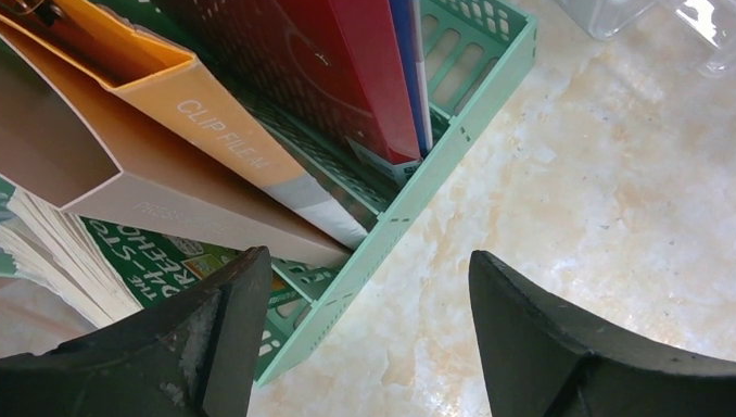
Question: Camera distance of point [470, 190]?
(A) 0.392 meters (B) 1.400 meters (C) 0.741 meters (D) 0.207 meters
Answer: A

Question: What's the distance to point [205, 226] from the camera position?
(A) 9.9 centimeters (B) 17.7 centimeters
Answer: B

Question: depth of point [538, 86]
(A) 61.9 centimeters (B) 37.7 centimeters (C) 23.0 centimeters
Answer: B

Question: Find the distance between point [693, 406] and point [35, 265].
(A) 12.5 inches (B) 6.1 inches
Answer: A

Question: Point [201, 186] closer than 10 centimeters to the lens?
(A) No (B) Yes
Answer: A

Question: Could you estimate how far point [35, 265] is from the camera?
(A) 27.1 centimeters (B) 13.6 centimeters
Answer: A

